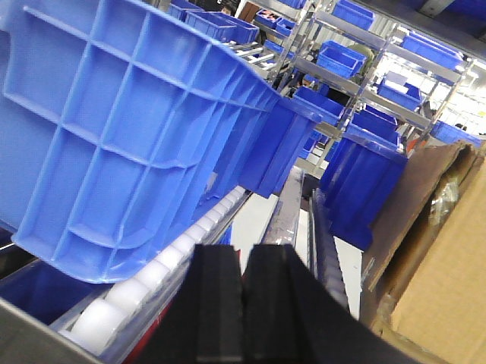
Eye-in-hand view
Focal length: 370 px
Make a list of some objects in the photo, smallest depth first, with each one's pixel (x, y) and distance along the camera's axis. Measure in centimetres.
1. blue plastic bin: [115, 114], 20.1 cm
2. brown cardboard box: [424, 293], 28.8 cm
3. blue plastic bin: [285, 131], 58.4 cm
4. blue plastic bin: [361, 173], 58.7 cm

